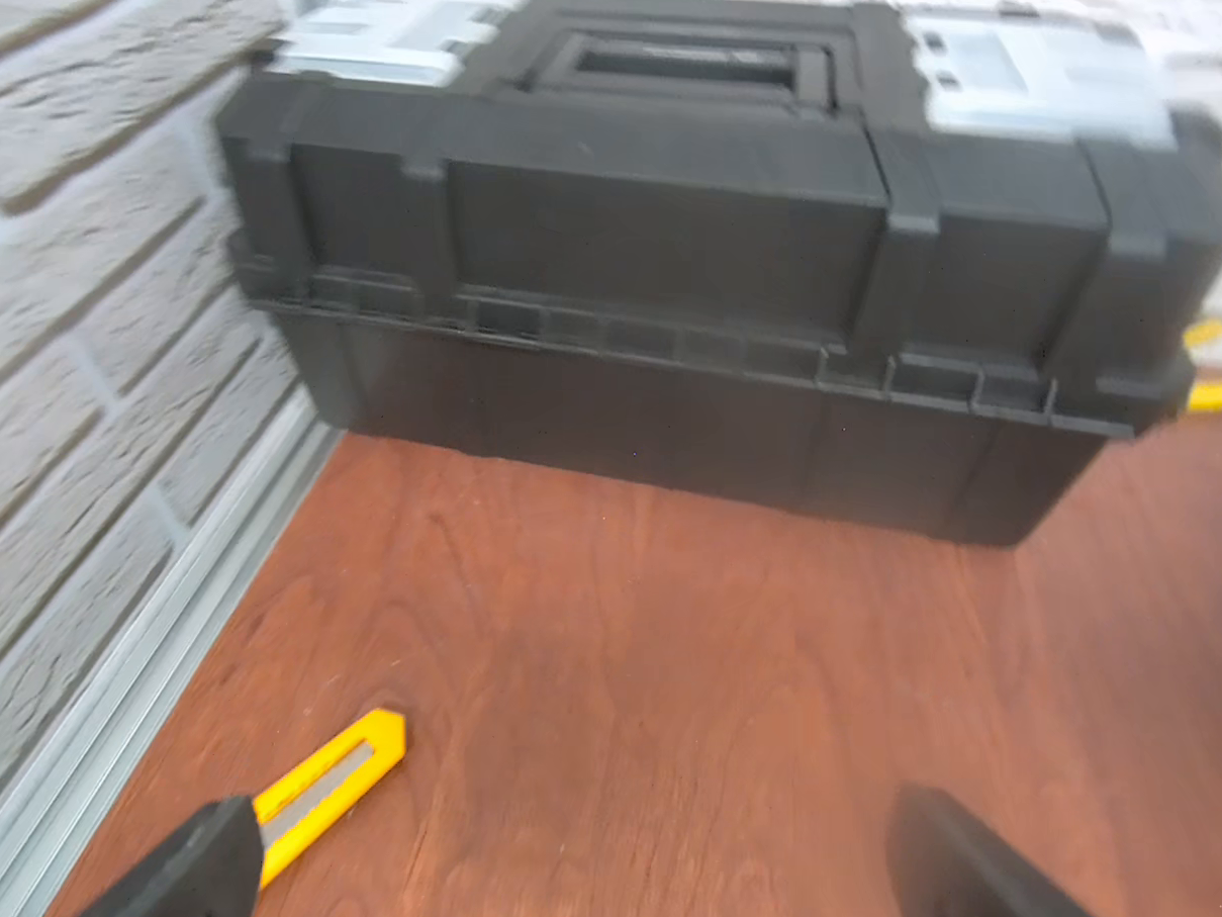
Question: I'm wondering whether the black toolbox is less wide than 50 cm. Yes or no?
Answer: yes

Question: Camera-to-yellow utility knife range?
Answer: Depth: 27.9 cm.

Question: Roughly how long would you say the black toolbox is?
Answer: Probably 39.4 cm.

